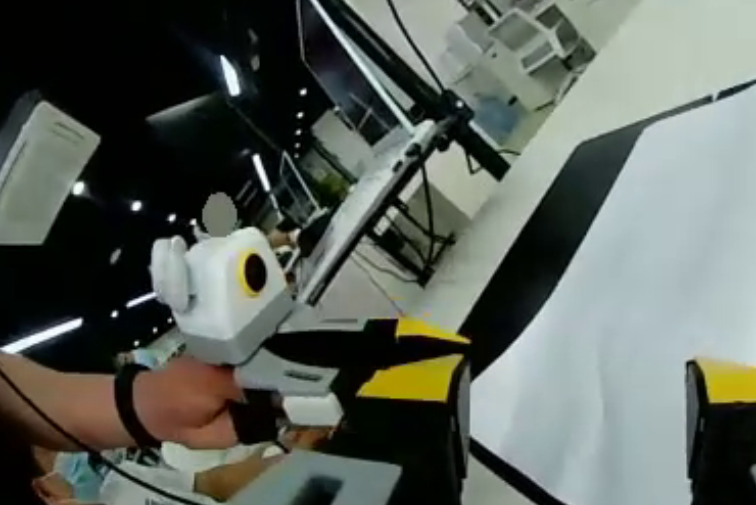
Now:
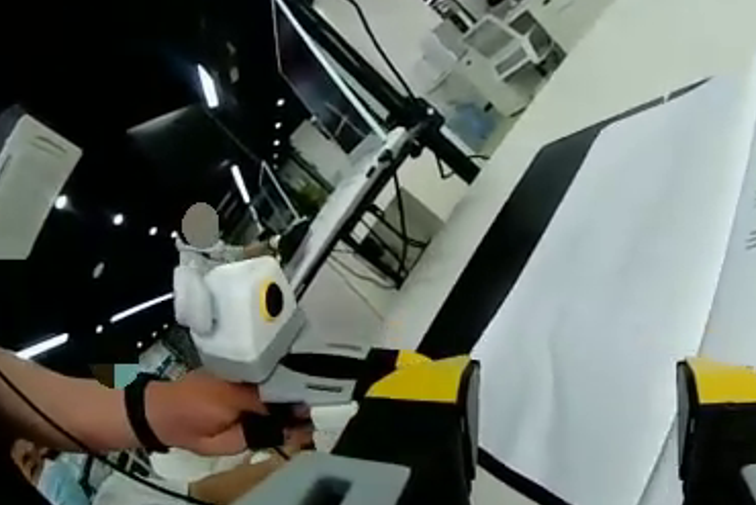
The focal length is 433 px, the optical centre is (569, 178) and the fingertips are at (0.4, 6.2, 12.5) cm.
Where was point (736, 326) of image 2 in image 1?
out of view
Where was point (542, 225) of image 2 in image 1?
[582, 229]
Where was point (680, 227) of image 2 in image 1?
[743, 238]
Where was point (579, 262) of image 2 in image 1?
[626, 272]
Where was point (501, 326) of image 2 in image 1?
[540, 339]
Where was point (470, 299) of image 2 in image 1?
[503, 305]
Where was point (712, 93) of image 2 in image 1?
out of view
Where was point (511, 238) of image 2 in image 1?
[548, 240]
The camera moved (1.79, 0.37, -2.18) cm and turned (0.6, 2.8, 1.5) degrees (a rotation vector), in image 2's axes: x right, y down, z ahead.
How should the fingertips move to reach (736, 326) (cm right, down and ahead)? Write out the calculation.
Same point in image 1: out of view, so can't triangulate
Depth ≈ 15.8 cm
Right of the camera ≈ 6.7 cm
Down from the camera ≈ 5.9 cm
Offset = (right, down, depth) − fingertips = (6.7, 5.9, 15.8) − (0.4, 6.2, 12.5) = (6.3, -0.3, 3.3) cm
Would the fingertips close on that exact spot? no
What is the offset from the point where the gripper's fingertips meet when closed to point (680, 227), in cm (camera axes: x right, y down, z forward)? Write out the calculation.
Same point in image 1: (743, 238)
Lens distortion: too large to triangulate
Depth ≈ 22.9 cm
Right of the camera = (x − centre x) × depth ÷ focal length = (680 − 569) × 22.9 ÷ 433 = 5.9 cm
Down from the camera = (y − centre y) × depth ÷ focal length = (227 − 178) × 22.9 ÷ 433 = 2.6 cm
Offset = (right, down, depth) − fingertips = (5.9, 2.6, 22.9) − (0.4, 6.2, 12.5) = (5.5, -3.6, 10.4) cm
Would the fingertips close on that exact spot? no
